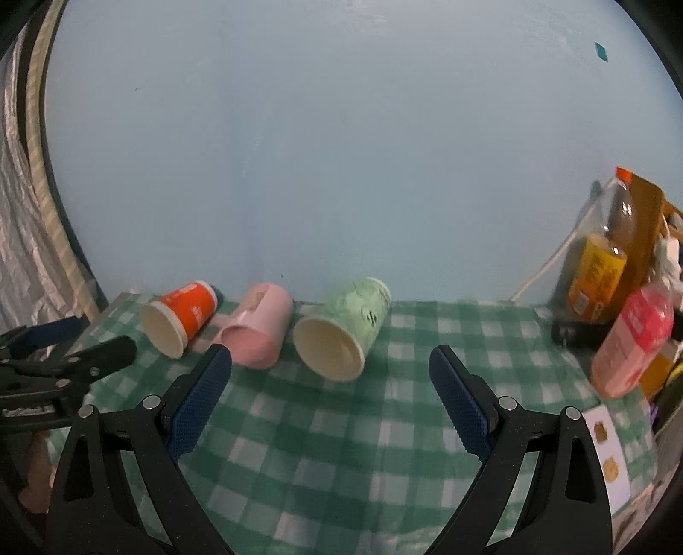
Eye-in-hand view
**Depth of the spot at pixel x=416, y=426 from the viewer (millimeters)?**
227

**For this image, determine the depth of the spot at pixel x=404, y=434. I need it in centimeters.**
22.1

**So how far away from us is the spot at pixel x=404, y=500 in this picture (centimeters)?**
16.1

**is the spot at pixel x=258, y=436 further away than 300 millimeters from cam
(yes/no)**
no

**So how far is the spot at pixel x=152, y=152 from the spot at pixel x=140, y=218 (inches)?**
5.0

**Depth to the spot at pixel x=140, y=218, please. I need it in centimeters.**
37.0

